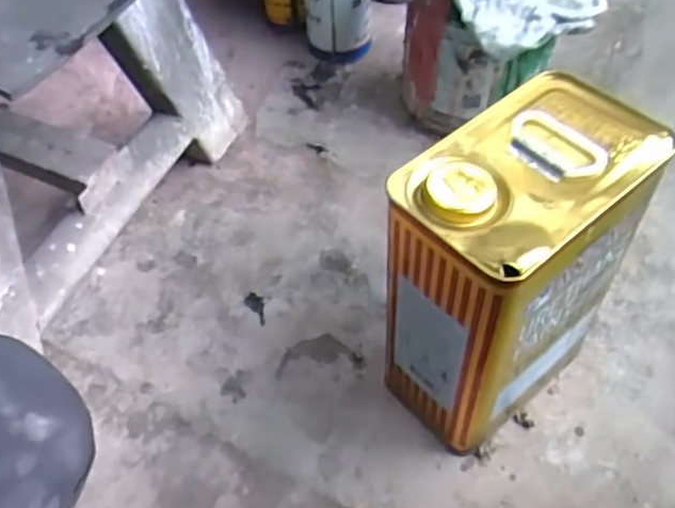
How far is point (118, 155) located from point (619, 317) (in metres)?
0.493

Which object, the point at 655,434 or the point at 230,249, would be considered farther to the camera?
the point at 230,249

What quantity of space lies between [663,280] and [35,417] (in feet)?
1.840

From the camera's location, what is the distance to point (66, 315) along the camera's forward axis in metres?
0.656

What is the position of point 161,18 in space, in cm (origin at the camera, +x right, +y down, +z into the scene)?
(-15.8, -21.1, 60.3)

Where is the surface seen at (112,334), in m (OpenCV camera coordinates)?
(-0.218, 0.078, 0.648)

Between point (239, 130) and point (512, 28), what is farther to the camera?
point (239, 130)

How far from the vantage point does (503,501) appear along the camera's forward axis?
1.750ft

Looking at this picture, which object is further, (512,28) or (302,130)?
(302,130)

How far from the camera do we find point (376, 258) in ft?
2.199

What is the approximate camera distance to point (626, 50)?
851mm

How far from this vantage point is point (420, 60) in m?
0.721

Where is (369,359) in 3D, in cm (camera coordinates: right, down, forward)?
(2.9, 9.6, 61.4)

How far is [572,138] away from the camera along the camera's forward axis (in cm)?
42.5

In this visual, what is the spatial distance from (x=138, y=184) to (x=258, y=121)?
0.203 meters

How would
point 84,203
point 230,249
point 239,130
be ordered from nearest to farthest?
1. point 84,203
2. point 230,249
3. point 239,130

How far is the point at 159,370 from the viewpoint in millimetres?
616

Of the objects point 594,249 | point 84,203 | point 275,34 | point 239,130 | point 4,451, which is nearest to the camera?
point 4,451

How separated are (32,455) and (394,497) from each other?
0.962ft

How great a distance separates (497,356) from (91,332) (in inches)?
15.96

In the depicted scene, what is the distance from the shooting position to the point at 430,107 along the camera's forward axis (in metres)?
0.747

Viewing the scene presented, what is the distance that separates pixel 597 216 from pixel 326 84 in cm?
52.0

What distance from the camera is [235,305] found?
0.656 metres
